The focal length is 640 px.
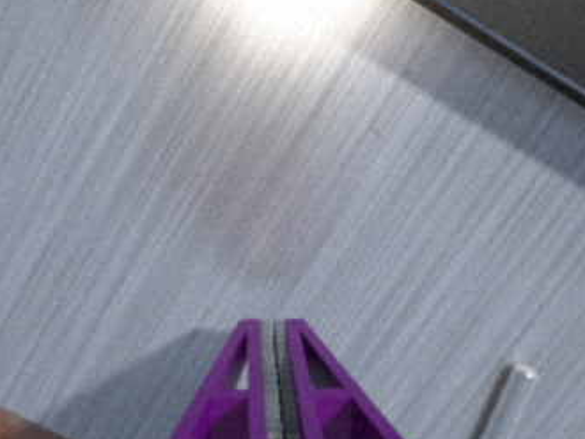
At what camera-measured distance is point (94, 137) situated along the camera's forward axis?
0.13 m

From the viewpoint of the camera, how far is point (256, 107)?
0.417ft

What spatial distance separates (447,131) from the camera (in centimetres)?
13.2

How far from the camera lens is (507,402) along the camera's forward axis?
0.15 meters

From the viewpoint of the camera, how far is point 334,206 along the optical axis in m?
0.14

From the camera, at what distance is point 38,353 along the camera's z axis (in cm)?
13.8

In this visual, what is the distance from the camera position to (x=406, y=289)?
0.14 metres

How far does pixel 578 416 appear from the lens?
0.509 feet

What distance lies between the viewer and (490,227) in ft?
0.46
